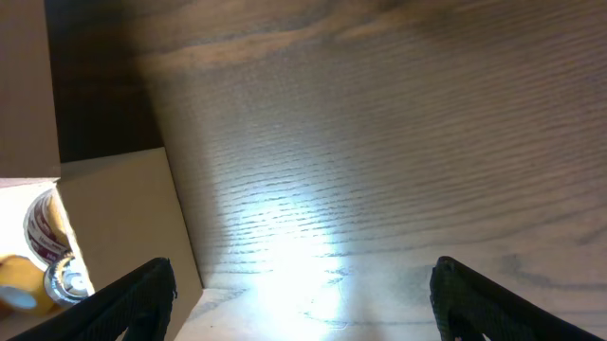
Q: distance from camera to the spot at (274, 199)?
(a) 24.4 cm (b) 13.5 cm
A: (a) 24.4 cm
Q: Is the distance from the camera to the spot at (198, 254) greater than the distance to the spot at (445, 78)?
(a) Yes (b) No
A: (a) Yes
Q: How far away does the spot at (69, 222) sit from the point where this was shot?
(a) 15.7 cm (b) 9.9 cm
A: (a) 15.7 cm
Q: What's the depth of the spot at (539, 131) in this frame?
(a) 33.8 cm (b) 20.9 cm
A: (b) 20.9 cm
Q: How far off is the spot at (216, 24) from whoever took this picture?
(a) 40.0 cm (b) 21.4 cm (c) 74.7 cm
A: (b) 21.4 cm
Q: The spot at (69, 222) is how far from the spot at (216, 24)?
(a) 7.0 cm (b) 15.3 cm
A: (b) 15.3 cm
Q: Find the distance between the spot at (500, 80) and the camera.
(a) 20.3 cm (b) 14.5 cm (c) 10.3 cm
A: (a) 20.3 cm
